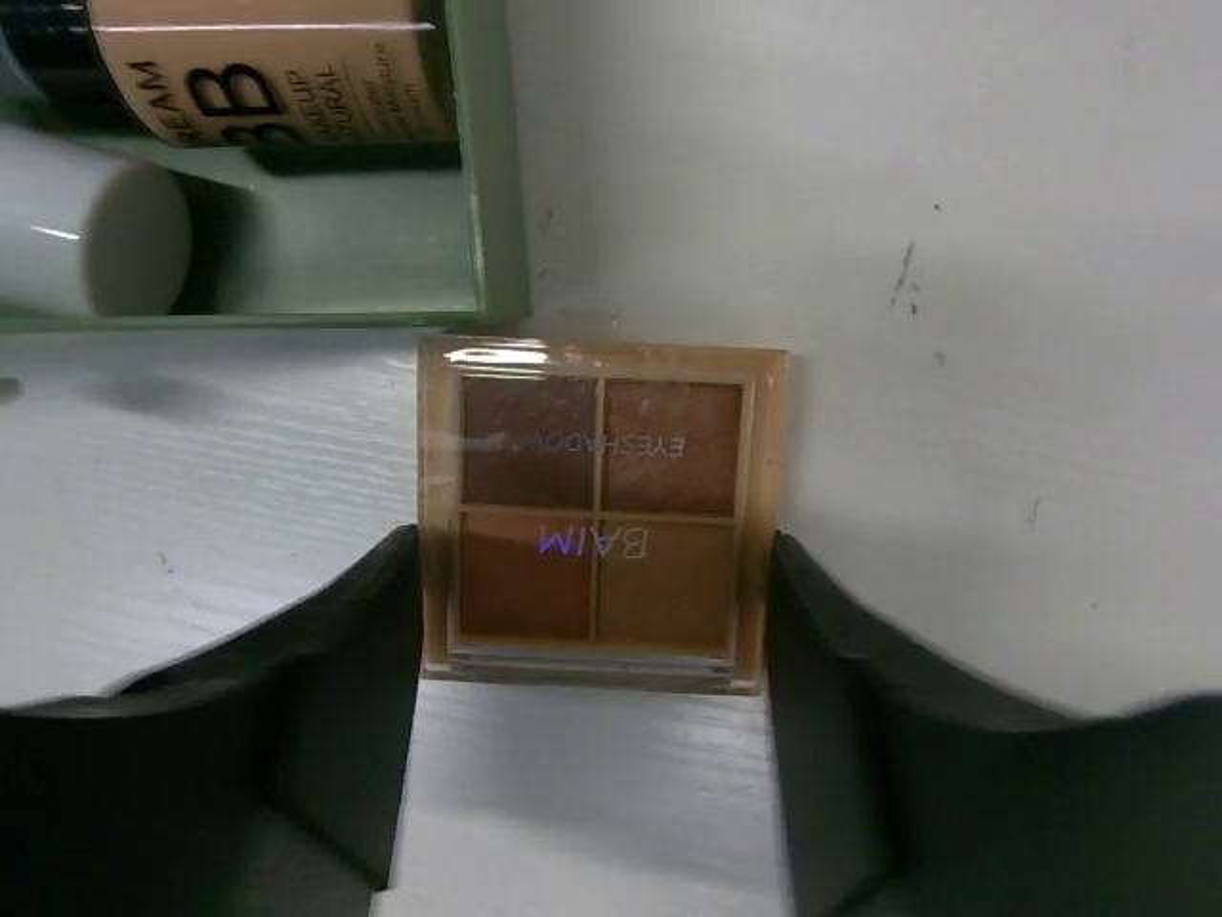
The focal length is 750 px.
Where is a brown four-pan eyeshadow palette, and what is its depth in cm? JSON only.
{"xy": [602, 509], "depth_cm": 13.4}
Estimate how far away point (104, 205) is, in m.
0.116
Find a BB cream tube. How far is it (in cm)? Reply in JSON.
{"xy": [289, 79], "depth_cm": 11.0}
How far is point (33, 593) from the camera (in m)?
0.153
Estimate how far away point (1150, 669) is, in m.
0.157
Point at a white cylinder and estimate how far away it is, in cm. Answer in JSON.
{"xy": [96, 230], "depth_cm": 11.5}
